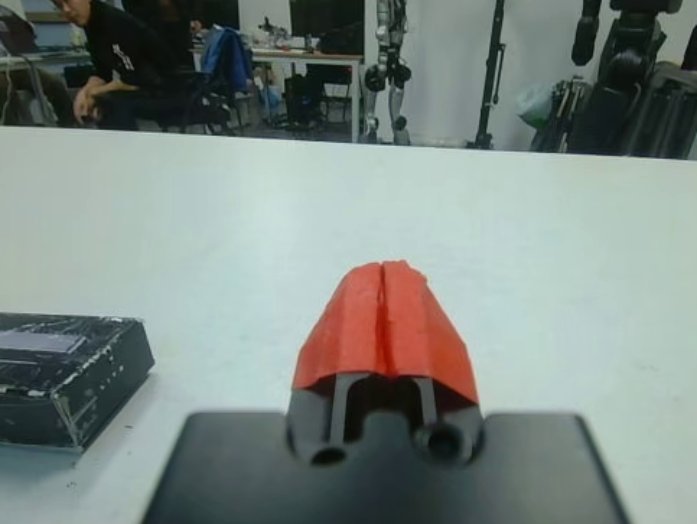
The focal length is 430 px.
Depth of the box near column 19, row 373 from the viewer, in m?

Close to 0.166m.

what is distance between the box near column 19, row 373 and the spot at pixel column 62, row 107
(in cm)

329.9cm or so.

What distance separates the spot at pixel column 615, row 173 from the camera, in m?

About 0.524m from the camera.

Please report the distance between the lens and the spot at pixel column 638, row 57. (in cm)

Maybe 142.1cm.

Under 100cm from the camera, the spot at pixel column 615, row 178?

yes

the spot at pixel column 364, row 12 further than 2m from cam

yes

